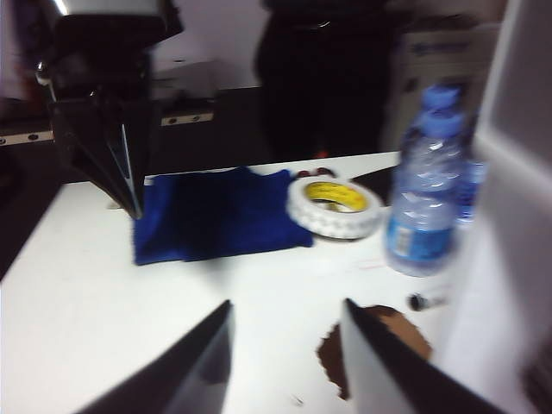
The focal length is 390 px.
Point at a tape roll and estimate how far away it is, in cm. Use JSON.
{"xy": [355, 204], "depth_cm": 49.2}
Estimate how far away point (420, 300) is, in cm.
37.5
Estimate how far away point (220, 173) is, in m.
0.57
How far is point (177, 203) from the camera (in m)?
0.51
